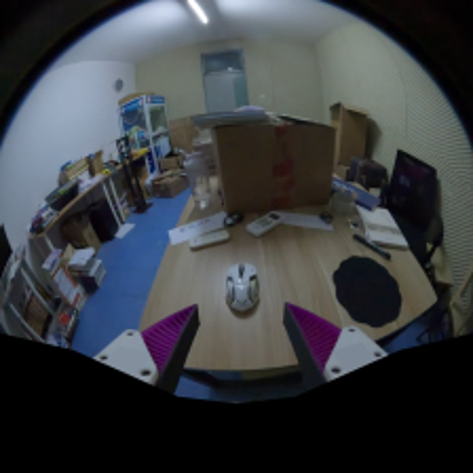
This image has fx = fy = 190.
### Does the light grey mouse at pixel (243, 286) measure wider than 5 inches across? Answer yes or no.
No

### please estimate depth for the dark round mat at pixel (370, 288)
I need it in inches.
Roughly 13 inches

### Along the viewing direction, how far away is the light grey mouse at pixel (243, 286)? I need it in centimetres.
Roughly 36 centimetres

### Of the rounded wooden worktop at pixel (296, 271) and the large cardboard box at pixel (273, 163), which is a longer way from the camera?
The large cardboard box

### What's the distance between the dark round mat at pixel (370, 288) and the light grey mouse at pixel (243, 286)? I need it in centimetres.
Roughly 31 centimetres

